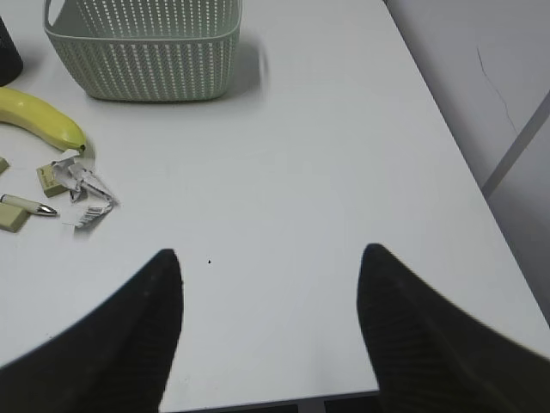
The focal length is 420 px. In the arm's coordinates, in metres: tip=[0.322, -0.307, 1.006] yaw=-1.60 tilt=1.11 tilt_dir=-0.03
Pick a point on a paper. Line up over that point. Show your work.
Paper: at (85, 192)
Where the gripper would land: below the picture
Error right in the picture ≈ -0.180 m
Error up in the picture ≈ 0.209 m
Picture right, in the arm's axes = (cos(yaw), sin(yaw)) = (cos(-1.60), sin(-1.60)) = (-0.029, -1.000)
Picture up, in the arm's axes = (-sin(yaw), cos(yaw)) = (1.000, -0.029)
Move = error right · picture right + error up · picture up = -0.180 · (-0.029, -1.000) + 0.209 · (1.000, -0.029) = (0.214, 0.174) m
New position = tip + move = (0.322, -0.307) + (0.214, 0.174) = (0.536, -0.133) m
Length of the move = √(0.214² + 0.174²) = 0.276 m
Lined up already (within 0.02 m)? 0.276 ≥ 0.02, so no
